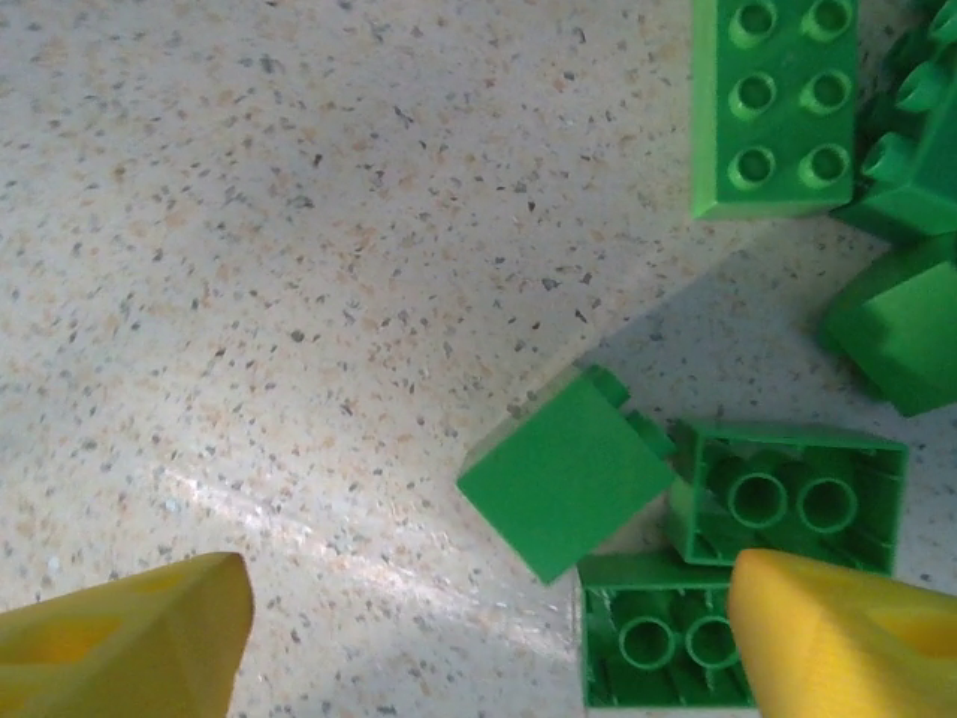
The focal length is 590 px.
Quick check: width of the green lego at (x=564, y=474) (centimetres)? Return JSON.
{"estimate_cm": 4.2}

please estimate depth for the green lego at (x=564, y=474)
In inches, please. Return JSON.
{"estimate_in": 5.1}

